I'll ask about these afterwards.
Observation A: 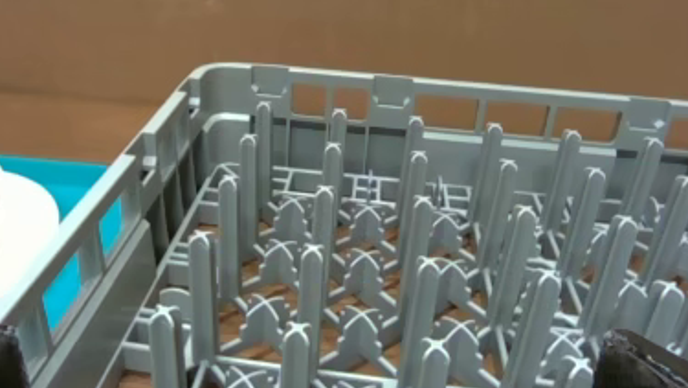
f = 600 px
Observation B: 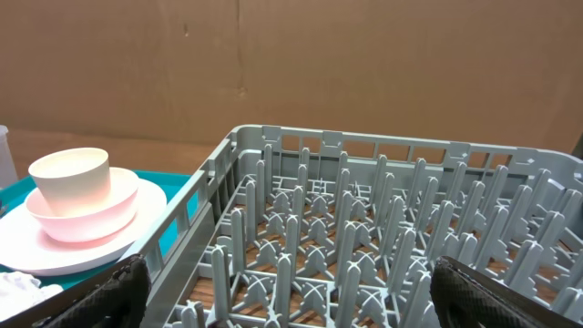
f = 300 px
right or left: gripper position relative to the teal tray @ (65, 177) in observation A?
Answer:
right
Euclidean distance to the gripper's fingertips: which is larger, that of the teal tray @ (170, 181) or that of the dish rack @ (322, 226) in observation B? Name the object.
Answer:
teal tray
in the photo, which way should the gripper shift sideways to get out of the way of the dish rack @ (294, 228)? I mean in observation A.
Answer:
right
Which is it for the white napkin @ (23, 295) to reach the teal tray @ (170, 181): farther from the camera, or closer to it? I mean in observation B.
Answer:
farther
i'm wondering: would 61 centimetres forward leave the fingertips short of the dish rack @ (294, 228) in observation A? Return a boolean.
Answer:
false
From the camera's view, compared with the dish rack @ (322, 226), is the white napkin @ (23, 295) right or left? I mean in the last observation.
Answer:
left
